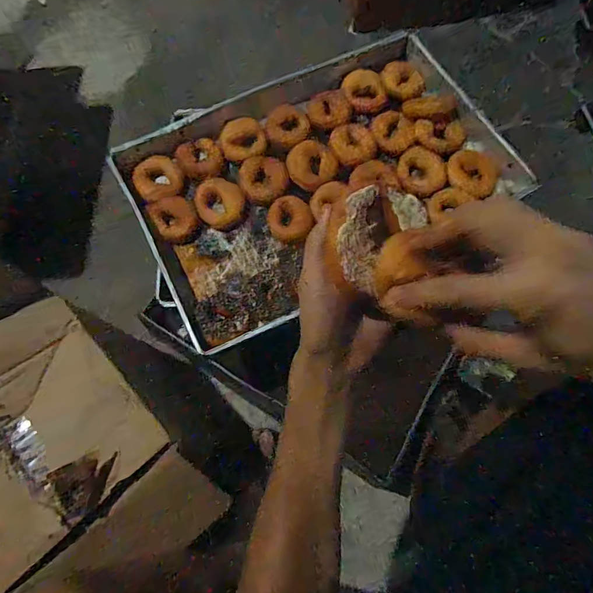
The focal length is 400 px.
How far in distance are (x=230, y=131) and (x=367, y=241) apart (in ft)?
1.726

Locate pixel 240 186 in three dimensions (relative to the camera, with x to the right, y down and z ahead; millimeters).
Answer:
(-98, -192, 697)

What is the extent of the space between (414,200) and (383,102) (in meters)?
0.528

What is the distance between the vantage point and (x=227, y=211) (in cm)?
68.7

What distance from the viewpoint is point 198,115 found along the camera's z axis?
0.709 m

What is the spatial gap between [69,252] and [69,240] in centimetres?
2.0

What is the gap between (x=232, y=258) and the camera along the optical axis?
2.186ft

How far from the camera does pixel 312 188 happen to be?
2.250 ft

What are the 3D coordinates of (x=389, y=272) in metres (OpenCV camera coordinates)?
(0.064, -0.017, 0.275)

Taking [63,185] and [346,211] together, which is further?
[63,185]

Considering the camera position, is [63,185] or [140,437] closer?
[140,437]

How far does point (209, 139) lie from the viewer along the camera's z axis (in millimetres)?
710

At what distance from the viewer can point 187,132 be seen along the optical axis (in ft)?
2.317

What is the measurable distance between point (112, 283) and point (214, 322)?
0.274 meters

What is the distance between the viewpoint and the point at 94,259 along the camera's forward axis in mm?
726

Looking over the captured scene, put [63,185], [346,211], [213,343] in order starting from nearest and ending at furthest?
[346,211] < [213,343] < [63,185]

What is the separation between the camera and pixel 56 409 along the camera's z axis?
447mm

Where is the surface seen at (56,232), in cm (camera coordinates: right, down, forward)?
(-40.6, -10.7, 67.5)

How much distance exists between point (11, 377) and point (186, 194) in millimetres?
383

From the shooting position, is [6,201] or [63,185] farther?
[63,185]

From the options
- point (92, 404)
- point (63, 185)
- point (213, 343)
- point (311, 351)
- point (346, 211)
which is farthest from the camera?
point (63, 185)

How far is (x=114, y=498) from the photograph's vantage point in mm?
425

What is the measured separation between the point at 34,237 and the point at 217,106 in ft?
1.243
